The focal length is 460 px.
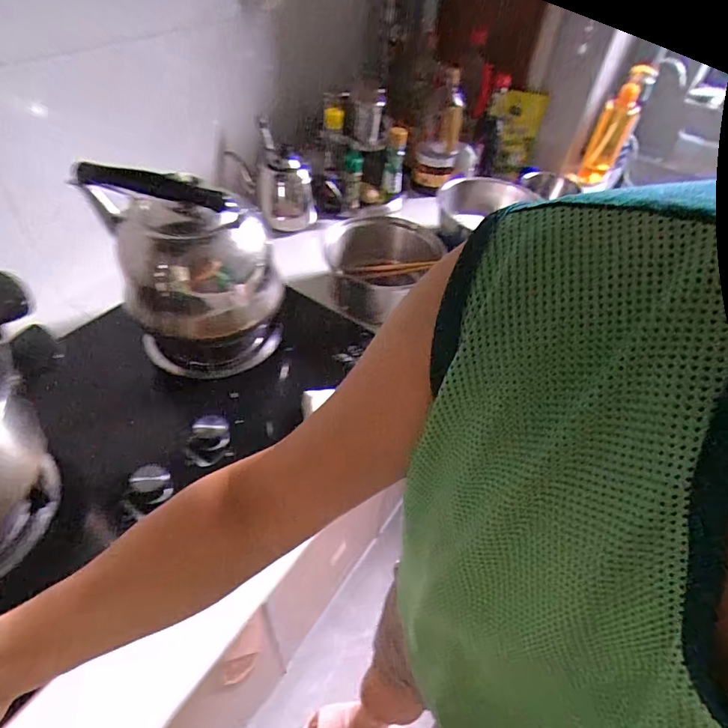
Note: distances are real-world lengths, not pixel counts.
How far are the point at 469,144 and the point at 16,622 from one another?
3.974 ft

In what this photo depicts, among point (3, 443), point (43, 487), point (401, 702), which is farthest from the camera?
point (401, 702)

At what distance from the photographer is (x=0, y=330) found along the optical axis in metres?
0.442

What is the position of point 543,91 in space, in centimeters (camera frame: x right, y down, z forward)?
(47.4, -72.1, 121.8)

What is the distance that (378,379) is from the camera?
0.287 m

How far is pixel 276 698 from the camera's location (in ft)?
3.516

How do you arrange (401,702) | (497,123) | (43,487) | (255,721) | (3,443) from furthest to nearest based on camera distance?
(497,123) > (255,721) > (401,702) > (43,487) > (3,443)

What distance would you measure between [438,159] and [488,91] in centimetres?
18.6

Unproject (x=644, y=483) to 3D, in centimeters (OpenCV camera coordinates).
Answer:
(15.4, 6.5, 25.3)

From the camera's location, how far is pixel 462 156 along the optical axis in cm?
115.8

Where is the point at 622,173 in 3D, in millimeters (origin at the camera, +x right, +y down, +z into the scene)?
(755, -556, 1346)

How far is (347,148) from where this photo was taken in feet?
3.338

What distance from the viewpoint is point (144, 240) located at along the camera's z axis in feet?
1.885

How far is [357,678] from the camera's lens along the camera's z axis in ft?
3.698

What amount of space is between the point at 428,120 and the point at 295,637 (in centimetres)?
127.8

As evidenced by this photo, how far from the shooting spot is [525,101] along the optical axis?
46.81 inches

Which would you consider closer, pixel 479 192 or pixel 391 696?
pixel 391 696

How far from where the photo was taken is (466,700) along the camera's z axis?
33.9 centimetres

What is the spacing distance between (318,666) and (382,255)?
0.988 metres

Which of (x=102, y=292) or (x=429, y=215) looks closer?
(x=102, y=292)

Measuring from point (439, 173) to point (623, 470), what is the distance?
1041 mm

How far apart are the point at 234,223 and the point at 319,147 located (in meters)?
0.489
